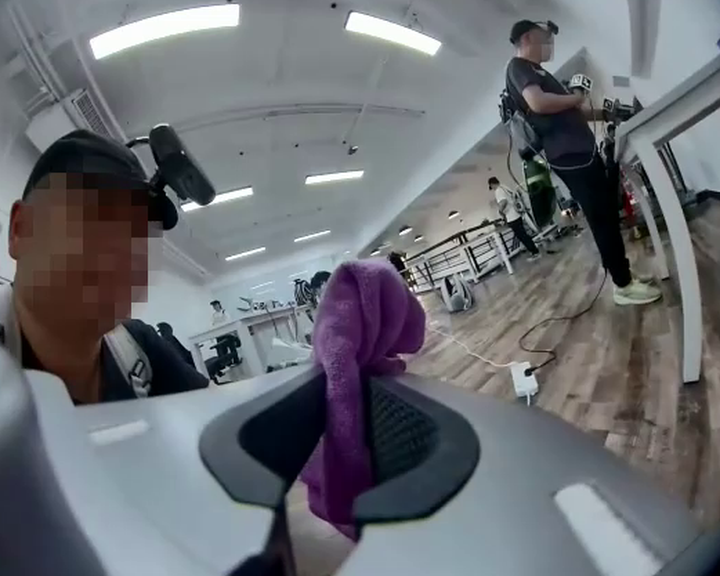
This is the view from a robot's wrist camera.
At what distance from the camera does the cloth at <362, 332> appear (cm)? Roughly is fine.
10 cm.
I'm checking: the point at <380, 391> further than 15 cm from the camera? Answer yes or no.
No.
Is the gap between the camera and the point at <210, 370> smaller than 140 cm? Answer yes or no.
No.
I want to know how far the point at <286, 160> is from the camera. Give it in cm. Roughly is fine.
348 cm.
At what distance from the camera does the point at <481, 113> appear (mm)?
2399 mm.
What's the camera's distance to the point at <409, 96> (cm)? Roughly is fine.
269 cm.
